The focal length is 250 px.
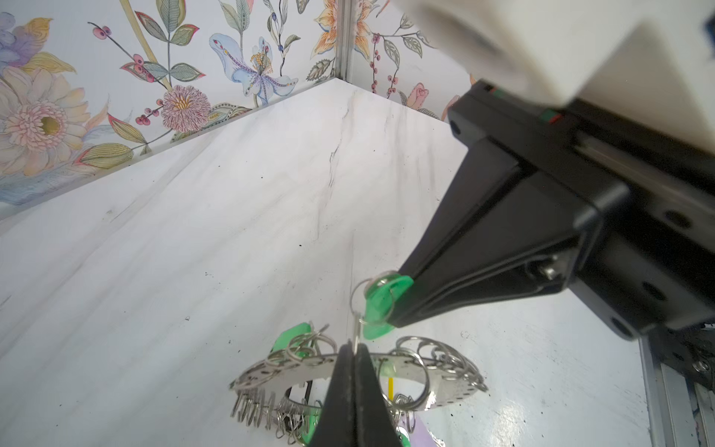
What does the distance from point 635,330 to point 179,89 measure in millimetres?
600

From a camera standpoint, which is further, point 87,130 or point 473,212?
point 87,130

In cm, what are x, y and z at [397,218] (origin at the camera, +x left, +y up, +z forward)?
(-6.7, -0.1, 38.6)

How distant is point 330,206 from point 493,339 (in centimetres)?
26.3

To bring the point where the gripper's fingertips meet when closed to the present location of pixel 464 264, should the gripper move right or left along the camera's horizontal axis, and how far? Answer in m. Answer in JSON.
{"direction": "right", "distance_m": 0.041}

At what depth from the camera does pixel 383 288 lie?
99 millimetres

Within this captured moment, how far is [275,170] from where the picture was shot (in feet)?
1.404

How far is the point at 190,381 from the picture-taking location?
0.741 feet

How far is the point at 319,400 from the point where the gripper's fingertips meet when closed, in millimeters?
169

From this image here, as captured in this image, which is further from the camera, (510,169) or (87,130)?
(87,130)

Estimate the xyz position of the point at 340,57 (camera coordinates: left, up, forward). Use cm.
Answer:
(4.0, 44.0, 74.2)

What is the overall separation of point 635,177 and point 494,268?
0.045 meters

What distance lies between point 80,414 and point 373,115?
1.985 feet

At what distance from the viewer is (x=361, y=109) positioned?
1.992ft

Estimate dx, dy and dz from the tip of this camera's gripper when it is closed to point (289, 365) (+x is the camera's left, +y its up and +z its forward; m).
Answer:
(0.030, -0.017, 0.028)

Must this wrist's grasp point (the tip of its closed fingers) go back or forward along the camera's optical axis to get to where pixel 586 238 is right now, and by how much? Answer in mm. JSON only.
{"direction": "back", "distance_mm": 18}

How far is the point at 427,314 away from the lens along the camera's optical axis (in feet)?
0.373

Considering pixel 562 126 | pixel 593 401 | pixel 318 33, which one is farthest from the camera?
pixel 318 33

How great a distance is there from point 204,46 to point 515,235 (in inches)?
22.42

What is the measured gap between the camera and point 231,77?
51.5 centimetres

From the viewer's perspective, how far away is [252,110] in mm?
588

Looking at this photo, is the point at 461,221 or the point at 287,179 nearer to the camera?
the point at 461,221

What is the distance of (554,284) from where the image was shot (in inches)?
4.27

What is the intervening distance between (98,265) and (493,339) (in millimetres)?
455

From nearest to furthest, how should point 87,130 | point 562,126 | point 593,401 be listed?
1. point 562,126
2. point 593,401
3. point 87,130

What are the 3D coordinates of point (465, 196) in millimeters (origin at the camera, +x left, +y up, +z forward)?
(-43, 7, 96)

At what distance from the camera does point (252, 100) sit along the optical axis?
22.80 inches
